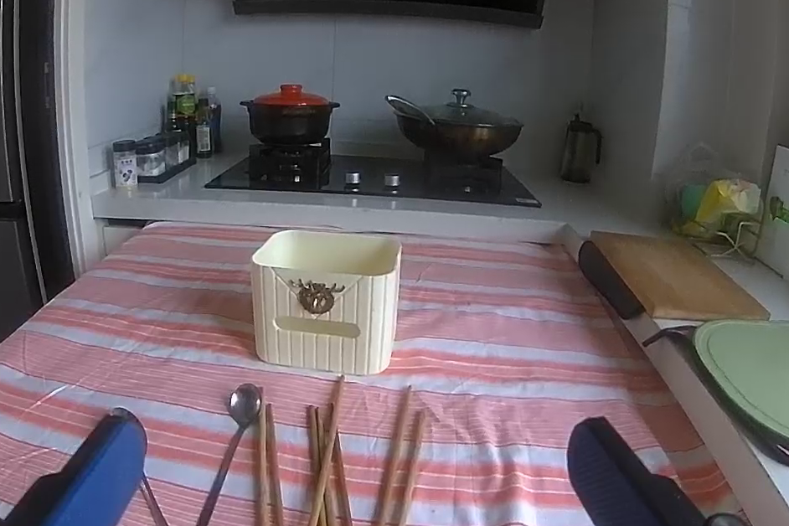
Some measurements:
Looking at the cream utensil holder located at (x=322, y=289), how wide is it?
158 millimetres
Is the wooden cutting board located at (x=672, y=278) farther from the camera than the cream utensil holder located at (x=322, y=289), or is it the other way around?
the wooden cutting board
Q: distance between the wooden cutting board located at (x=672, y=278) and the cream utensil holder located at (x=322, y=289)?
530 millimetres
